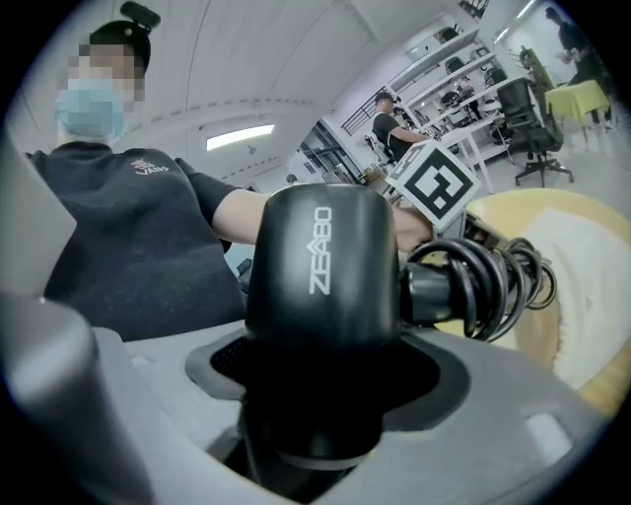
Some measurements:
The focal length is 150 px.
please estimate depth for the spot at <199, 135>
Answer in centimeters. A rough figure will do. Estimated at 163 centimeters.
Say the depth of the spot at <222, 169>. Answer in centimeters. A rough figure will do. I'd say 286 centimeters.
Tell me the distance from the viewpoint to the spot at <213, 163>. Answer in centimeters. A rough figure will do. I'd say 245 centimeters.
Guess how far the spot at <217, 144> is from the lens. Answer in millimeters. 1630 millimeters.
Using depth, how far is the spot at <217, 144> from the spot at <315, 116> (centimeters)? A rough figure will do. It comes to 276 centimeters.
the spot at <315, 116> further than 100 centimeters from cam yes
